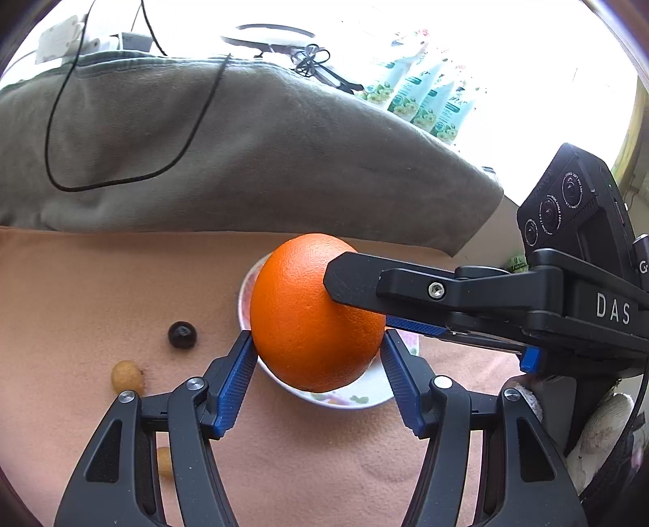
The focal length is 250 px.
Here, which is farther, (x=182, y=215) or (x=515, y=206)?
(x=515, y=206)

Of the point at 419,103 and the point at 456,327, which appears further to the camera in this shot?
the point at 419,103

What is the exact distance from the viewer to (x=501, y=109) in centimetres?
98.7

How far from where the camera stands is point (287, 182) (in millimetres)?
237

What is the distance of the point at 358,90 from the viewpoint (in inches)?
9.06

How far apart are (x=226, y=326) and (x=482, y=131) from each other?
1.635 metres

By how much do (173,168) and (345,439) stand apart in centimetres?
27.7

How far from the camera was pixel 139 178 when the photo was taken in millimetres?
151

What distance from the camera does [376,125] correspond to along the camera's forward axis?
0.223 metres

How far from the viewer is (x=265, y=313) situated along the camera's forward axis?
97mm

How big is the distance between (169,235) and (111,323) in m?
0.119

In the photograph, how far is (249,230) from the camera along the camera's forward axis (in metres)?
0.275

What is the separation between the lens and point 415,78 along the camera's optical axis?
34.7 centimetres

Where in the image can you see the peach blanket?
(81,284)

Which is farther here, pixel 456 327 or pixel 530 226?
pixel 530 226

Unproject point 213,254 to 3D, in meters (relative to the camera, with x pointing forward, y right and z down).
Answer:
(0.249, -0.114, -0.016)

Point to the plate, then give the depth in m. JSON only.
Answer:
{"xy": [357, 399], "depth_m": 0.173}

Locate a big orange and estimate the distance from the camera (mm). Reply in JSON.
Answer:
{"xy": [308, 324], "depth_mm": 88}

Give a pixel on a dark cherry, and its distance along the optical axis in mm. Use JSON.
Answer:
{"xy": [183, 335], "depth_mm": 165}

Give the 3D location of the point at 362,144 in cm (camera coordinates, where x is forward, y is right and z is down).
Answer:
(23.2, 4.3, -13.0)

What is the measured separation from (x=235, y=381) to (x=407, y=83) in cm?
52.7
